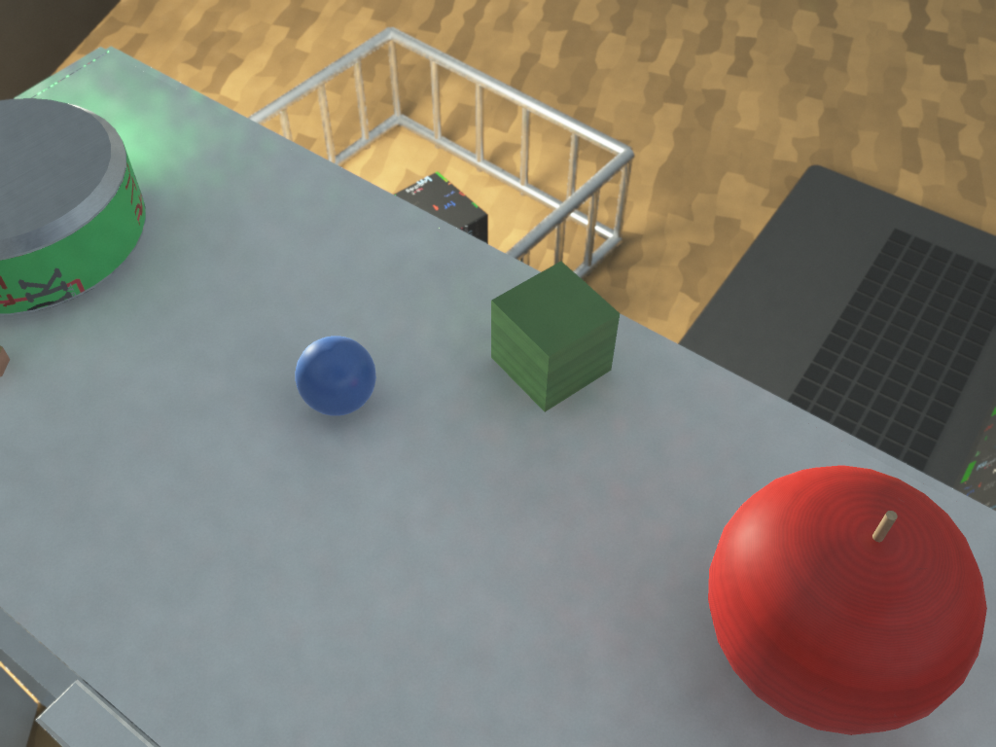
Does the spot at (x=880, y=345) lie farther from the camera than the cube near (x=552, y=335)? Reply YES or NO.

YES.

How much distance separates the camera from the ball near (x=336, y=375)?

Around 12.3 in.

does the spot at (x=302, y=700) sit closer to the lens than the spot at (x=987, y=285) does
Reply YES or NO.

YES.

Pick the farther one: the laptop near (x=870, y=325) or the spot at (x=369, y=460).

The laptop near (x=870, y=325).

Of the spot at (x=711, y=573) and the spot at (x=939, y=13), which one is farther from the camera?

The spot at (x=939, y=13).

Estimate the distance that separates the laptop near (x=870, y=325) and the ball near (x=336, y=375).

Around 25.5 in.

